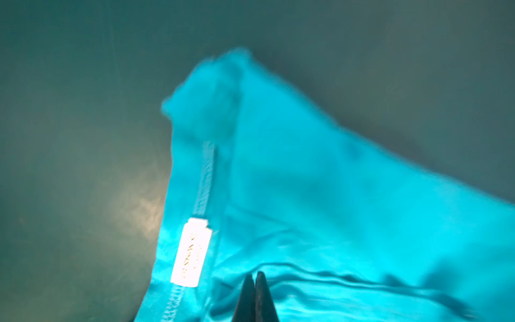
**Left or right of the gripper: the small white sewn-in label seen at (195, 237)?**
left

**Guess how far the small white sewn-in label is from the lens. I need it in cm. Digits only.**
11.0

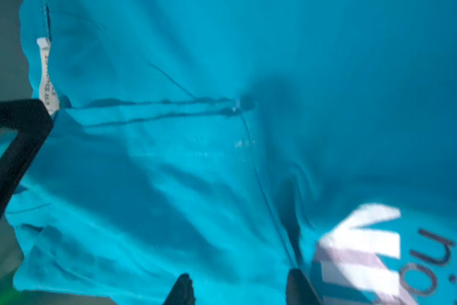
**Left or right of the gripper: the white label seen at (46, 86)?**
left

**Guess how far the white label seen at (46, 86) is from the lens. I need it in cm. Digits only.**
17.7

